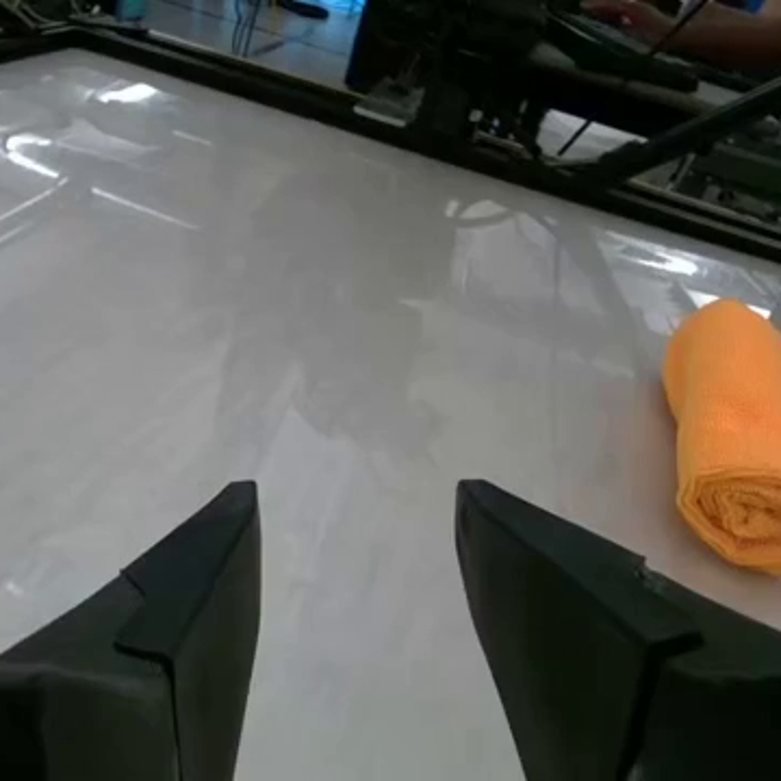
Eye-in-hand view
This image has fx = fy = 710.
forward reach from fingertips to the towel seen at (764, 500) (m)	0.125
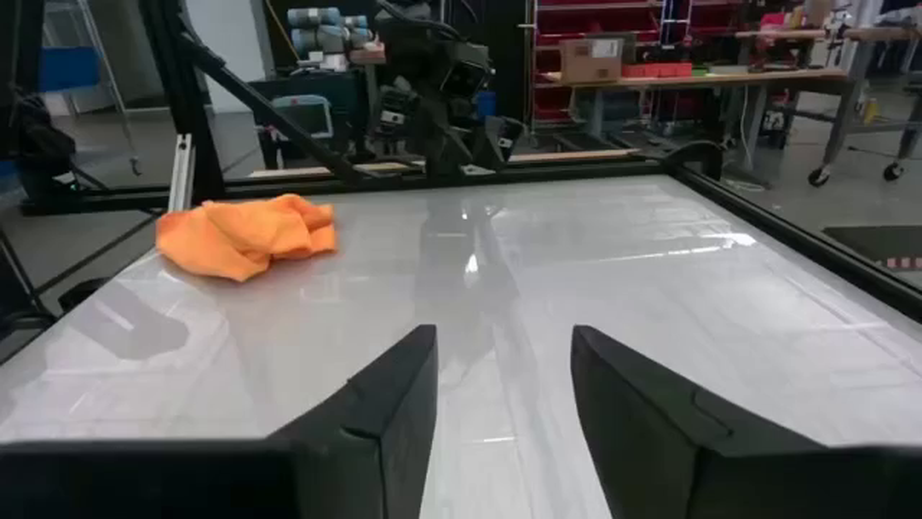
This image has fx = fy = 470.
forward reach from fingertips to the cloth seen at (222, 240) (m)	0.356
